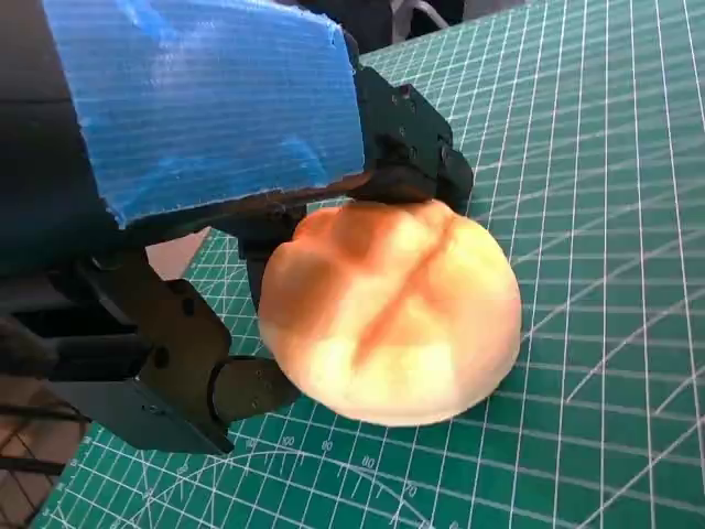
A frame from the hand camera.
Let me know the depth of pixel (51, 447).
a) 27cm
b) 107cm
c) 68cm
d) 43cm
b) 107cm
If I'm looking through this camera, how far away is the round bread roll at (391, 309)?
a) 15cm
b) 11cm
b) 11cm
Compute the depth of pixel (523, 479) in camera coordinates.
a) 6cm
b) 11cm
b) 11cm
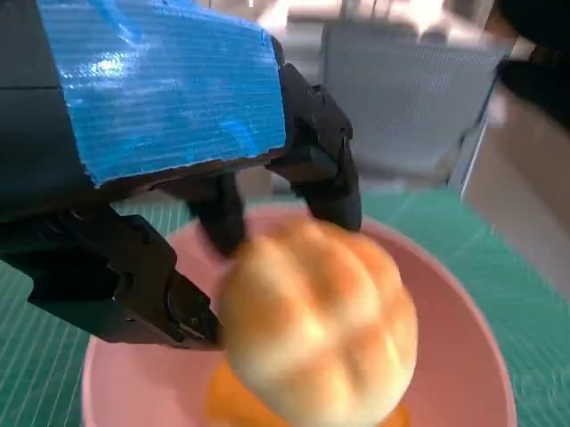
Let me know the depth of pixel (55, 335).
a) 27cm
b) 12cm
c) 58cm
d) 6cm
a) 27cm
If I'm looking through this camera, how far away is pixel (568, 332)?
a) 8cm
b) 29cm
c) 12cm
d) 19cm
b) 29cm
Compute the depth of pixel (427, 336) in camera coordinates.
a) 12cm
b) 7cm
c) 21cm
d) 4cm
c) 21cm
